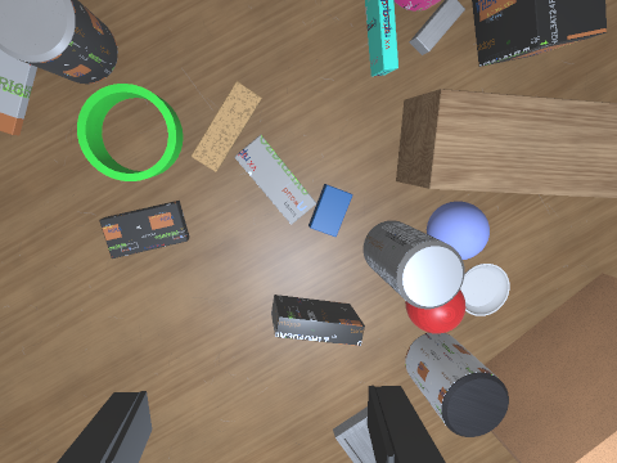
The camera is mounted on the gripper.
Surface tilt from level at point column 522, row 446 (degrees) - 90 degrees
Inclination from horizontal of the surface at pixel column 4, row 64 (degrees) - 0 degrees
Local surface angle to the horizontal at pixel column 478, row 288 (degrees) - 0 degrees
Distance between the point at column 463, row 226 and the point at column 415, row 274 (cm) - 10.0cm
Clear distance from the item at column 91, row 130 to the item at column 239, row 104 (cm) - 1.5cm
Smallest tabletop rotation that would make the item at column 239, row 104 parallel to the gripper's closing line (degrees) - 56 degrees
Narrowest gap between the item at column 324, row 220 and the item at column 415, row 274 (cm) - 3.6cm
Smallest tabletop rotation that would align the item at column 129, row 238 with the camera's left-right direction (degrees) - 12 degrees
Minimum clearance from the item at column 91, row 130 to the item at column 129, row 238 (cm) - 3.1cm
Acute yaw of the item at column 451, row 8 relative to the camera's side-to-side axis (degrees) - 49 degrees
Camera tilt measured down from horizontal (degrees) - 76 degrees
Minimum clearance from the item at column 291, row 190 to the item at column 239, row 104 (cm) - 0.7cm
